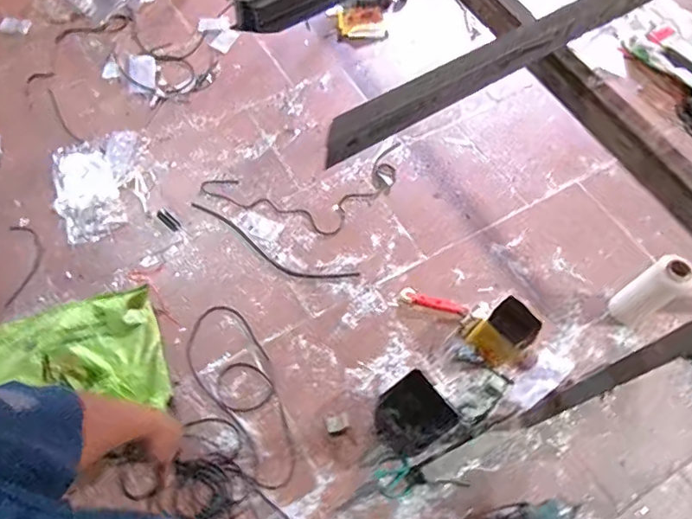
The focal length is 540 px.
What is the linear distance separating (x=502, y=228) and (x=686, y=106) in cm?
87.1

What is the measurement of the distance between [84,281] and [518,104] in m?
1.544

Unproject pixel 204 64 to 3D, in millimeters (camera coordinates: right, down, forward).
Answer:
(-519, -714, 1939)

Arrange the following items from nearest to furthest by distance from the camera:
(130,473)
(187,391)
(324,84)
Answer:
(130,473), (187,391), (324,84)

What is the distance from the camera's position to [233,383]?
1397 millimetres

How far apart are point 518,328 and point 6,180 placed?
157.3 cm

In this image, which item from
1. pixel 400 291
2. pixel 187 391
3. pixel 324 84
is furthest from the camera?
pixel 324 84

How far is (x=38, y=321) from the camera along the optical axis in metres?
1.384

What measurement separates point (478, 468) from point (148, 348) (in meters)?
0.894

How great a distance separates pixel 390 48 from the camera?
6.827 feet

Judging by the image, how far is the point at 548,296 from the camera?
1626 millimetres

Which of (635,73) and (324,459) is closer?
(324,459)

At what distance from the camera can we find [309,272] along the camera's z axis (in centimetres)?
157.8

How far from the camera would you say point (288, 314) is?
1515 millimetres

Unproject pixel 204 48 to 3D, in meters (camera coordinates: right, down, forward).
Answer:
(-0.529, -0.787, 1.974)

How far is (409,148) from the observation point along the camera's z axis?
183.3 cm

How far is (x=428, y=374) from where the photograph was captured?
1.469 m

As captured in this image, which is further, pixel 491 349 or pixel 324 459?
pixel 491 349

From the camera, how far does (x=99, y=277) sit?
59.21 inches

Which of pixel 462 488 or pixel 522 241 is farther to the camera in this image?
pixel 522 241

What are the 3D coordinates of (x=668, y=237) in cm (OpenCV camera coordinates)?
(96.9, -6.6, 170.9)

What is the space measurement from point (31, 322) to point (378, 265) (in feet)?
3.222

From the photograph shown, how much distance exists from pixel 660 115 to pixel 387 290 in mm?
1215
